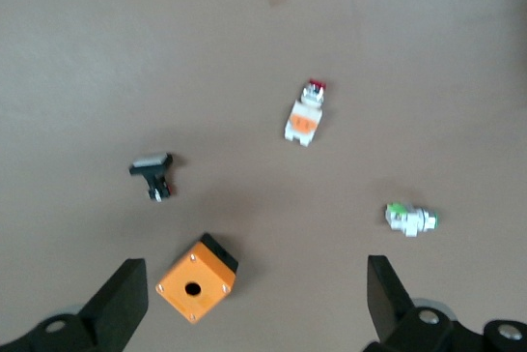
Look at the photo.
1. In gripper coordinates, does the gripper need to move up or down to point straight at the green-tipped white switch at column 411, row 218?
Shift down.
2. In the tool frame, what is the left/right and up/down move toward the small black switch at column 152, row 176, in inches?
Move the gripper 6.5 in left and 1.5 in down.
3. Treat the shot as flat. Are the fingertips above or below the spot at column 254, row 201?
In the shot, the fingertips are below the spot at column 254, row 201.
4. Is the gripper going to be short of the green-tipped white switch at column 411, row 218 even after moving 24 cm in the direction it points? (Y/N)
Y.
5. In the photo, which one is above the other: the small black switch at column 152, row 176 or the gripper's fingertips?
In the photo, the small black switch at column 152, row 176 is above the gripper's fingertips.
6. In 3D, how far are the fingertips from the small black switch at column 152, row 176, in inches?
approx 14.7 in
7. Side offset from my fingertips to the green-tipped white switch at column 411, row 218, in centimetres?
Should be 17.8 cm right.
